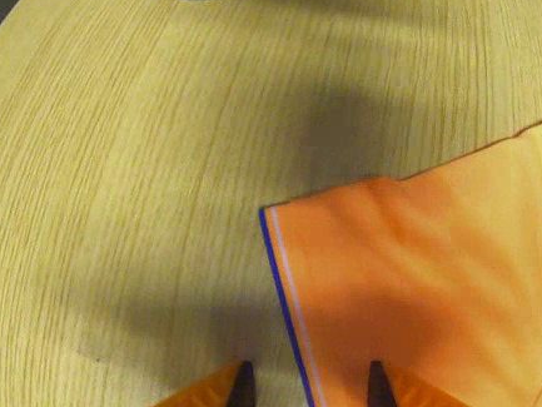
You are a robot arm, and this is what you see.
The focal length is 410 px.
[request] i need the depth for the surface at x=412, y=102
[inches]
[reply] 6.7 inches
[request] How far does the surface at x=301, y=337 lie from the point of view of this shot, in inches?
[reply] 5.8 inches
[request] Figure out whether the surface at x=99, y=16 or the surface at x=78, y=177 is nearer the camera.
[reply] the surface at x=78, y=177
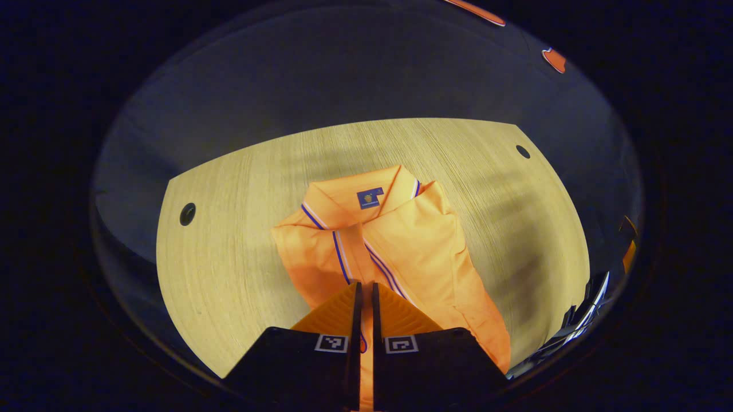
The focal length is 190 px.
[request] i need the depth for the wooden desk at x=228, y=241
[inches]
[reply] 9.5 inches
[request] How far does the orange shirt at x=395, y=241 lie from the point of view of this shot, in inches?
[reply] 9.1 inches
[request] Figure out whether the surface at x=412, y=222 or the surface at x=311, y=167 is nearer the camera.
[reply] the surface at x=412, y=222
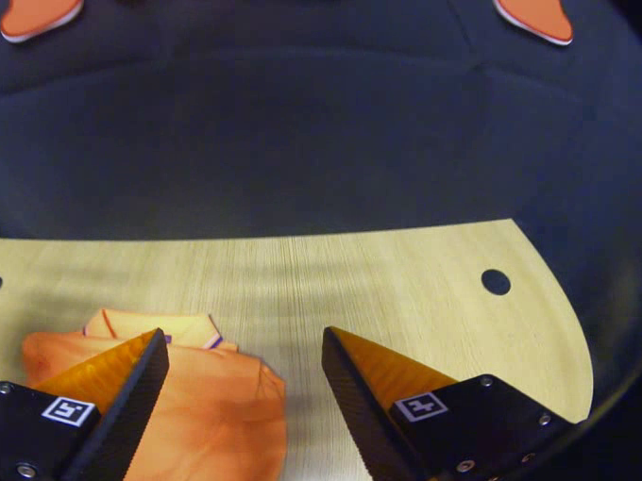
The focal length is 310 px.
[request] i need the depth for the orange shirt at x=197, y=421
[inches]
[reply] 8.8 inches
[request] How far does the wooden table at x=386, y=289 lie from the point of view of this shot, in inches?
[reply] 15.1 inches
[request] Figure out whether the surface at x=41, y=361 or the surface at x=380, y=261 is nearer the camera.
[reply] the surface at x=41, y=361
